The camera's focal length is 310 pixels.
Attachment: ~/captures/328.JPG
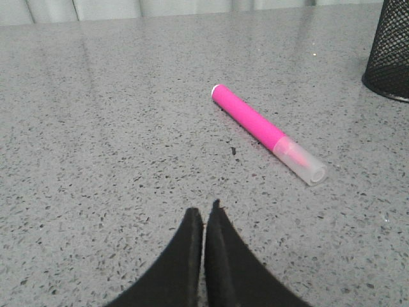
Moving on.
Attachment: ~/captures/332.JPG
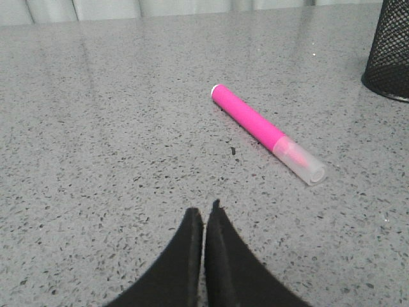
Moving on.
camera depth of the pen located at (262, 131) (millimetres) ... 220
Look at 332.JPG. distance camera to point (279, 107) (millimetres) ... 272
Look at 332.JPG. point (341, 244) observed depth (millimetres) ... 156
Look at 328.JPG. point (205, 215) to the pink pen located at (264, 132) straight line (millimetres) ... 125
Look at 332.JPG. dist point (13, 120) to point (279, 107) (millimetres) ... 227
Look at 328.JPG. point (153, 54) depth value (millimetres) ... 396
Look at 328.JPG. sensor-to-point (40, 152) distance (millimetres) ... 229
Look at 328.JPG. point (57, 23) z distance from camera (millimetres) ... 535
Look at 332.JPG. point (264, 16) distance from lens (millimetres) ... 523
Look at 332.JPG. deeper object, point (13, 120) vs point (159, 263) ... point (13, 120)
